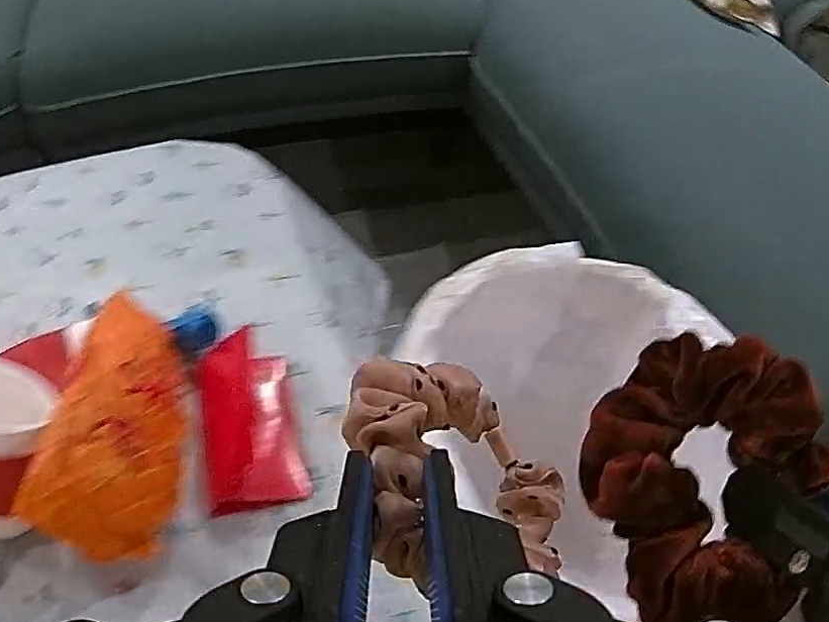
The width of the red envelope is 4.9 cm.
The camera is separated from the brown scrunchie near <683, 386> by 15.6 cm.
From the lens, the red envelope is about 30.3 cm away.
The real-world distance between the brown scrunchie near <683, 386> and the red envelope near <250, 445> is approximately 21.7 cm.
